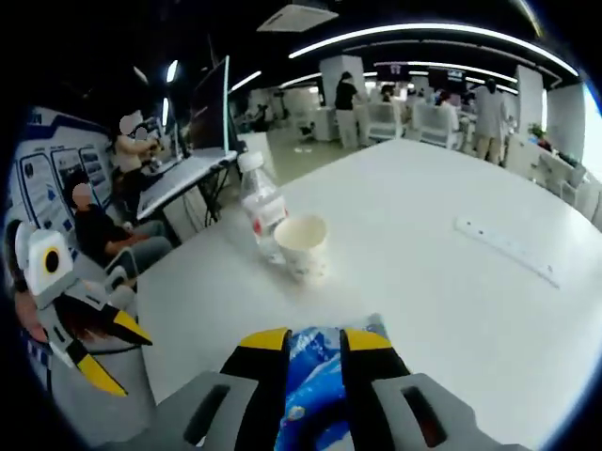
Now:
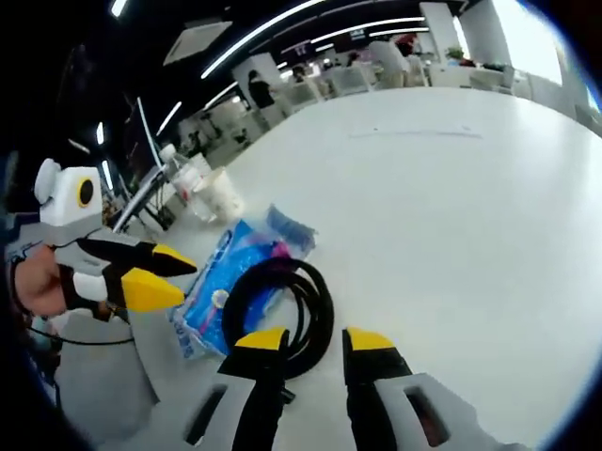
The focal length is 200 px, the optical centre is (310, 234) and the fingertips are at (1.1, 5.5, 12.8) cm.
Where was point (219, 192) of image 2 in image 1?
[311, 260]
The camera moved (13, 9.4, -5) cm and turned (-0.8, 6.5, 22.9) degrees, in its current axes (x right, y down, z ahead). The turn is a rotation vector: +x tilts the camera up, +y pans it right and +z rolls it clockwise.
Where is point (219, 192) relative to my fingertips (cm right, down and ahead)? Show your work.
Same point in image 1: (311, 260)
Lens distortion: too large to triangulate
Depth ≈ 28.6 cm
Right of the camera ≈ -14.3 cm
Down from the camera ≈ -6.6 cm
Offset = (right, down, depth) - fingertips = (-14.3, -6.6, 28.6) - (1.1, 5.5, 12.8) = (-15.4, -12.1, 15.8) cm
Between the fingers? no
